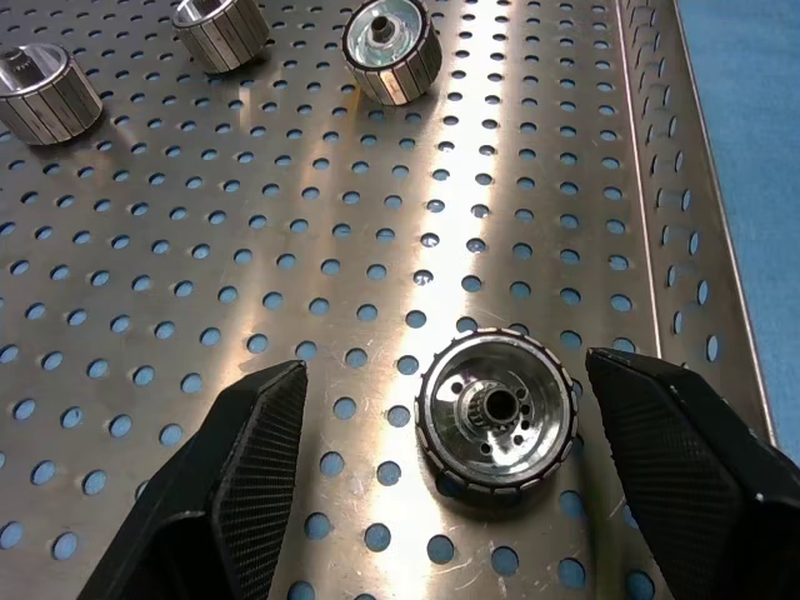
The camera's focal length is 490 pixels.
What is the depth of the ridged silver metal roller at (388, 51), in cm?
18.3
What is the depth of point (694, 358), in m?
0.135
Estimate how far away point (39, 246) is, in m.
0.165
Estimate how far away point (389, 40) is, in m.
0.185
